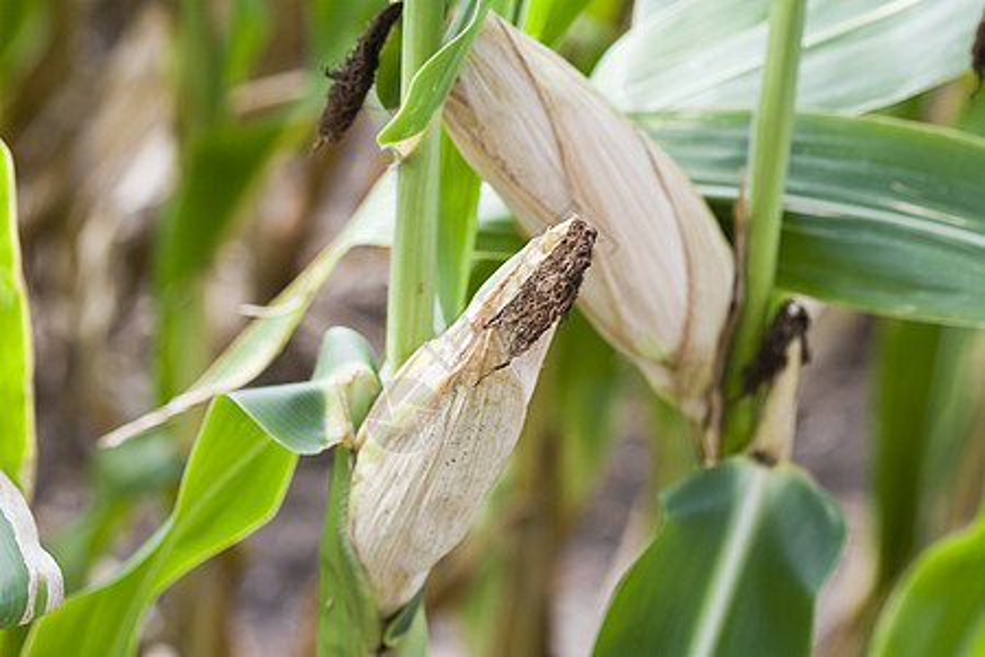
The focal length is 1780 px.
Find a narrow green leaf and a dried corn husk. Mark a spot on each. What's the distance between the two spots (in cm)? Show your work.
Narrow green leaf: at (276, 316), depth ≈ 96.1 cm
Dried corn husk: at (607, 189), depth ≈ 88.7 cm
Gap in the image plane ≈ 18.4 cm
Depth gap = 96.1 - 88.7 = 7.4 cm
Straight-line distance = sqrt(gap in the image plane^2 + depth gap^2) = sqrt(18.4^2 + 7.4^2) = 19.8 cm
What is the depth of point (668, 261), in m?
0.91
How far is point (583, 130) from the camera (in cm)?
87.4
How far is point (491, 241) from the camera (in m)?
0.99
